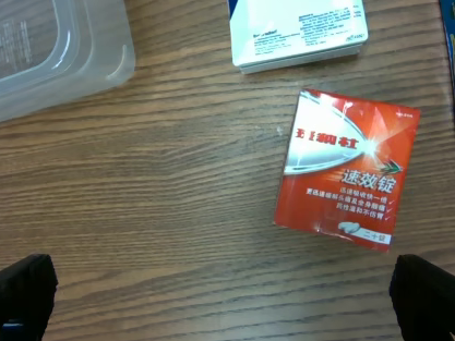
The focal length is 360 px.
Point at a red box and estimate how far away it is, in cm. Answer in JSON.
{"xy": [354, 133], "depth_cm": 20.8}
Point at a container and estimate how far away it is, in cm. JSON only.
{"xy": [1, 36], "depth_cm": 30.4}
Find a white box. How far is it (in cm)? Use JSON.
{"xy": [298, 21], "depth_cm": 20.9}
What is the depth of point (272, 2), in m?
0.213
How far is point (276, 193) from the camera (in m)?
0.253
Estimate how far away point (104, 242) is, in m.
0.286
